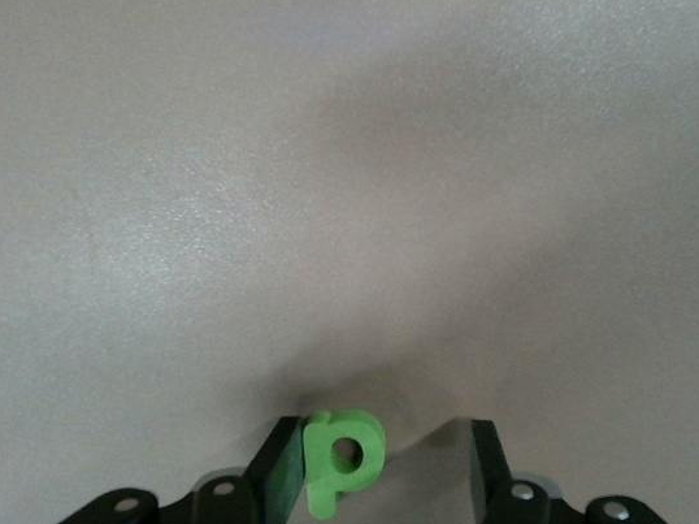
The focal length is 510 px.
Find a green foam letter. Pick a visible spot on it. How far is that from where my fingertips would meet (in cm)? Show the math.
Where the fingertips would meet: at (385, 458), depth ≈ 16.4 cm
Green foam letter: at (333, 476), depth ≈ 15.4 cm
Forward = object depth − fingertip depth = 15.4 − 16.4 = -1.0 cm
Right of the fingertips ≈ -1.5 cm
Down from the fingertips ≈ 0.2 cm
Straight-line distance = √(forward² + right² + down²) = √((-1.0)² + (-1.5)² + 0.2²) = 1.8 cm
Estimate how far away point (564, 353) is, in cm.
16.0
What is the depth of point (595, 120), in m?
0.15
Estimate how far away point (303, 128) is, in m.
0.14
